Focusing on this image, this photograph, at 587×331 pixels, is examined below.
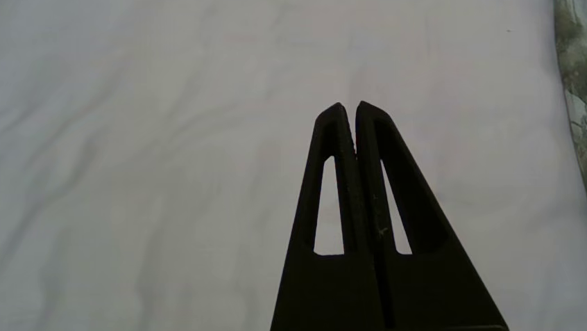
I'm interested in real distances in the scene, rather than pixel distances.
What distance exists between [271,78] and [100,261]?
0.189 m

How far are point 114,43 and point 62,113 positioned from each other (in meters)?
0.078

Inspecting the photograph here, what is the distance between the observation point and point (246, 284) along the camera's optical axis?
0.308m

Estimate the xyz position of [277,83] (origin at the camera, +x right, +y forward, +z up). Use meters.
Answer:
(-0.013, 0.374, 0.068)

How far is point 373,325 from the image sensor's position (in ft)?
0.236

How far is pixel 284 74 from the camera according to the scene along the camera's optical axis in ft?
1.239

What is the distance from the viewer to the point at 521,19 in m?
0.389

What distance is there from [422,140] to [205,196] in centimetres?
16.8

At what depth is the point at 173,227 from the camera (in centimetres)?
32.7

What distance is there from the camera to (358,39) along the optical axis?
0.390 metres

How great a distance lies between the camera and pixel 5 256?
0.326 m

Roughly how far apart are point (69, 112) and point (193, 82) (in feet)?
0.334

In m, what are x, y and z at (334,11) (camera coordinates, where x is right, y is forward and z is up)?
(0.038, 0.405, 0.141)

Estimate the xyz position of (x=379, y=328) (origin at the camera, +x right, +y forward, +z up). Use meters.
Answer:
(0.013, 0.072, -0.025)

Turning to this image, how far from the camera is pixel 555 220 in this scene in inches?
12.00

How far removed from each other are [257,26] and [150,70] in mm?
101

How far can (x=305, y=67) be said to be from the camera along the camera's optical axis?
379 millimetres

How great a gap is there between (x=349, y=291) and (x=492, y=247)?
0.260m
